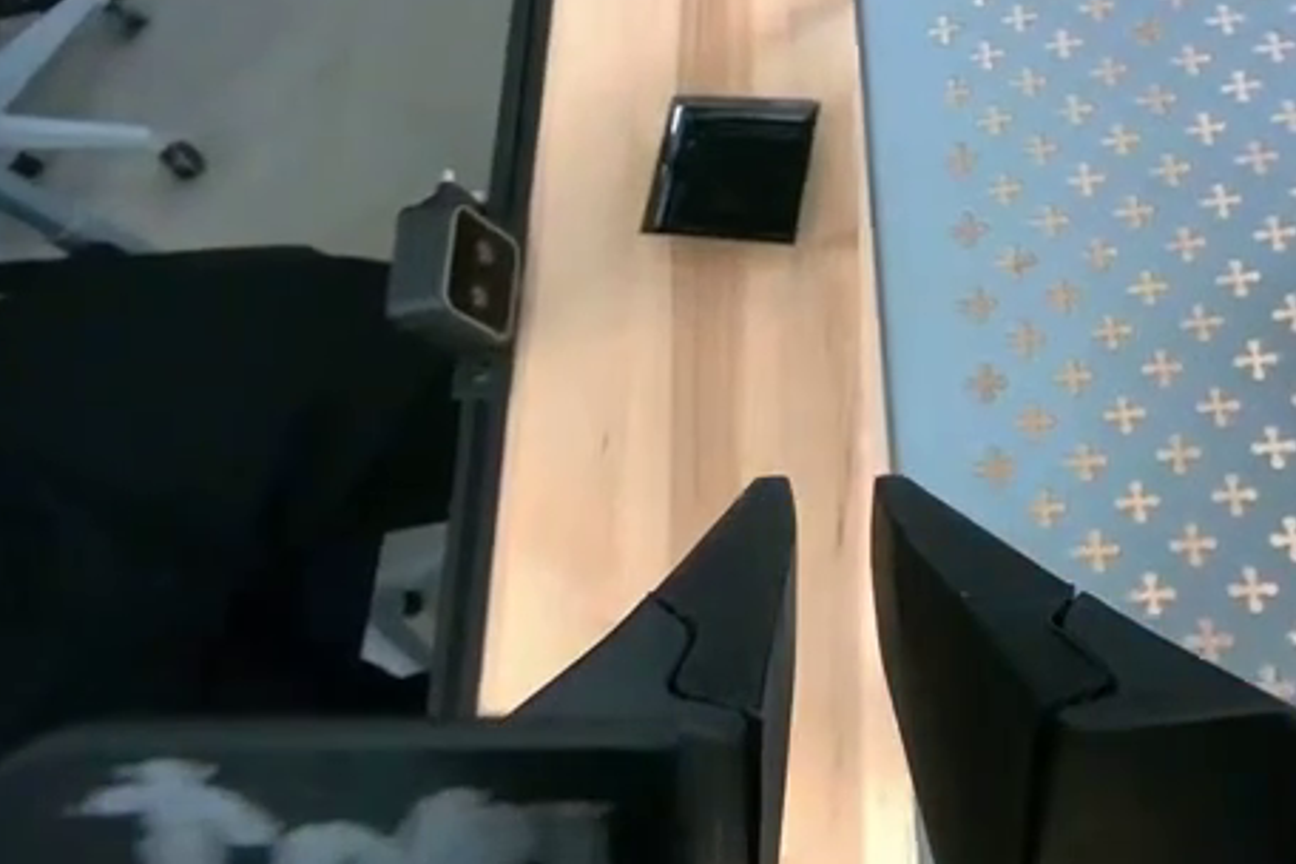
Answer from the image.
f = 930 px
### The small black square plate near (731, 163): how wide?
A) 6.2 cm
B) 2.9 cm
A) 6.2 cm

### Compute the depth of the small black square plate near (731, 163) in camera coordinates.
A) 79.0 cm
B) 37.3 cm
B) 37.3 cm

